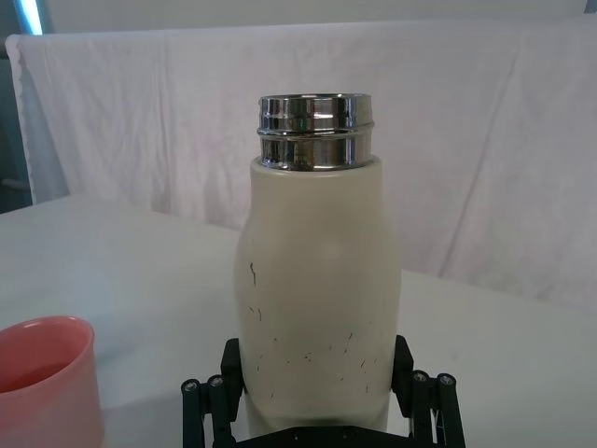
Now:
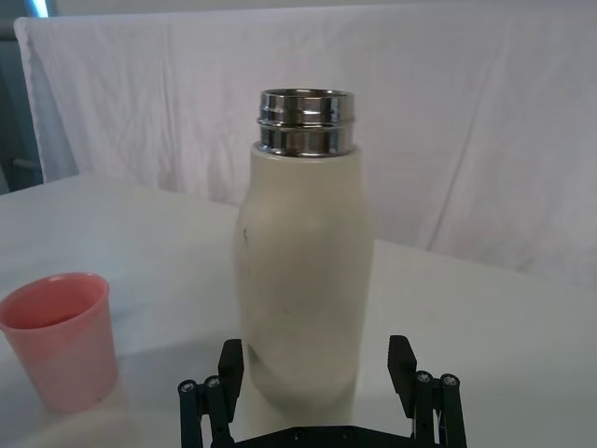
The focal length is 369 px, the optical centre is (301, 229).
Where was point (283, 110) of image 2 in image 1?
moved
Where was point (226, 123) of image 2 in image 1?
[224, 143]
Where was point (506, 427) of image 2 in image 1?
out of view
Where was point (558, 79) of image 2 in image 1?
[579, 98]
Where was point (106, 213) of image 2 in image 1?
[97, 237]
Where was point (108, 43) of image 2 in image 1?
[103, 60]
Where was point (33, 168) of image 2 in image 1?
[22, 188]
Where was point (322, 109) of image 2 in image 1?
moved
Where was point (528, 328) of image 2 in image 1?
[562, 368]
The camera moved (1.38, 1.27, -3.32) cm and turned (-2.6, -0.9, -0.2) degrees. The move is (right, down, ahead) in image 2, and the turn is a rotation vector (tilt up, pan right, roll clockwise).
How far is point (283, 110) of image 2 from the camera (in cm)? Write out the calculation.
Same point in image 1: it moved, so can't triangulate
Depth ≈ 13.5 cm
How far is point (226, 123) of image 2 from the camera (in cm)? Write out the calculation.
Same point in image 1: (224, 143)
Lens distortion: small
Without the rotation = (224, 143) rotated by (2.6, 0.9, 0.2) degrees = (229, 125)
Shift in x = 229 - 226 = 3 px, too small to triangulate
Depth ≈ 65.7 cm
